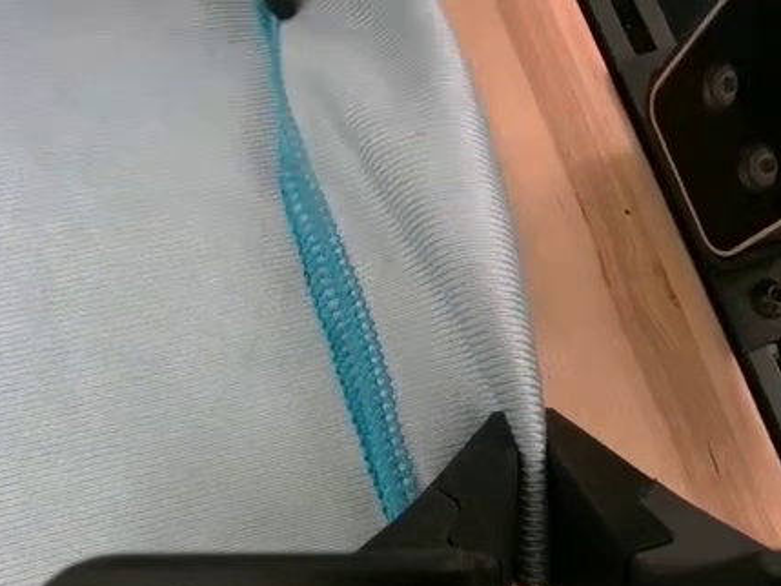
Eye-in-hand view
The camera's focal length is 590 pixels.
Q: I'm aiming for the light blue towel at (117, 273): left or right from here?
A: left
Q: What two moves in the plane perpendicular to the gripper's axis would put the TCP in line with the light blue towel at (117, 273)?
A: 0.084 meters left / 0.025 meters up
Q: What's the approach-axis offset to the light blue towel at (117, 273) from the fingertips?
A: approx. 0.025 meters
